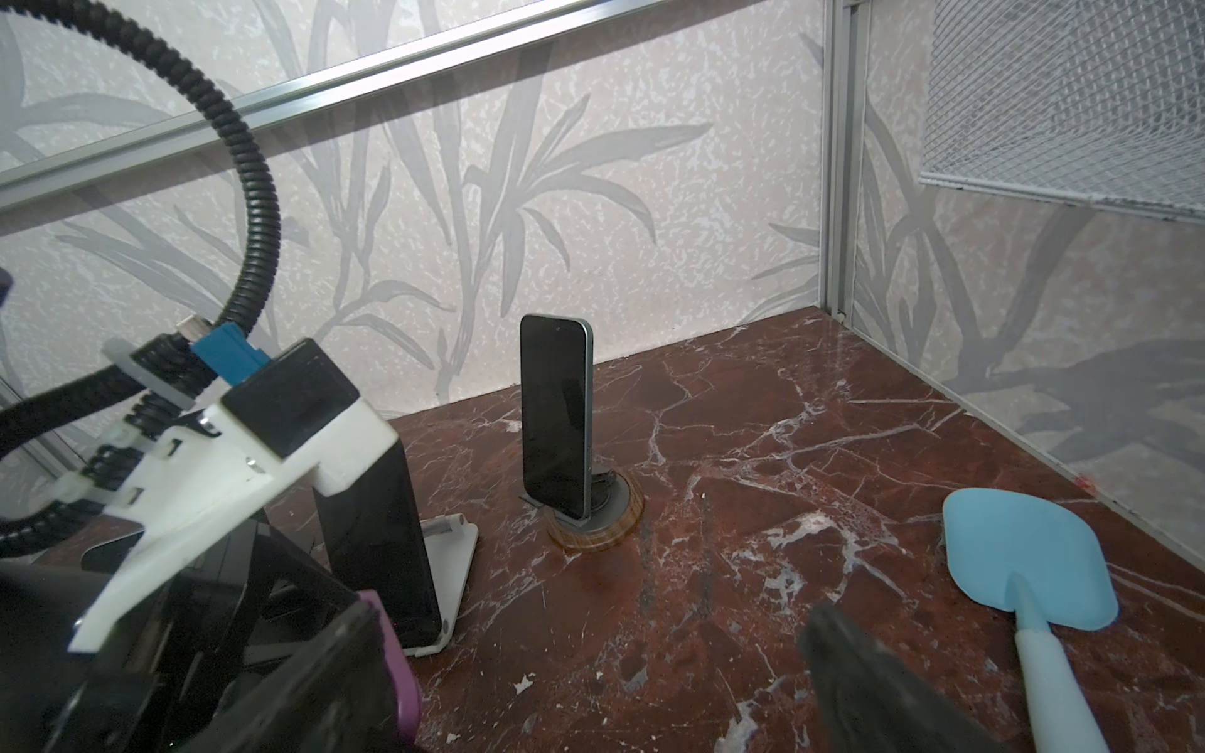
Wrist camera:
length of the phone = 15 cm
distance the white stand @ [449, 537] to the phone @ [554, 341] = 21 cm
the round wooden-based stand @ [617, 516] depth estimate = 37 cm
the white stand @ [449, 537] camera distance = 39 cm
